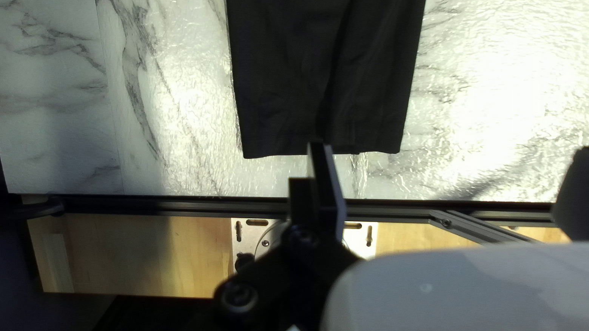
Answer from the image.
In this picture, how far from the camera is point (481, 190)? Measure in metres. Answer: 0.501 m
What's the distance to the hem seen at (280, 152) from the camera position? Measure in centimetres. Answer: 48.6 cm
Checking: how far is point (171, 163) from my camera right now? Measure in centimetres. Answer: 50.5 cm
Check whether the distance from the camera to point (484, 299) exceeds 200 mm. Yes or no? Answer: no
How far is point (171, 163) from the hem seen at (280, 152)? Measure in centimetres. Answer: 13.7 cm
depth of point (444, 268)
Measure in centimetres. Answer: 8.0 cm
